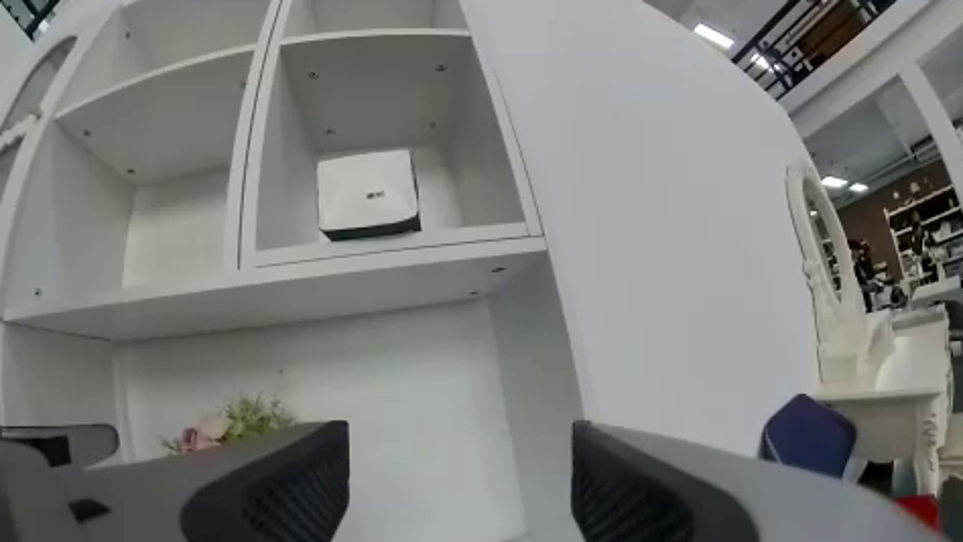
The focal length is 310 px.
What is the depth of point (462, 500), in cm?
42.7
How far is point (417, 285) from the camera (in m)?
0.34
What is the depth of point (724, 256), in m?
0.63
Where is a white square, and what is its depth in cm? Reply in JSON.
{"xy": [370, 193], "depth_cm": 25.2}
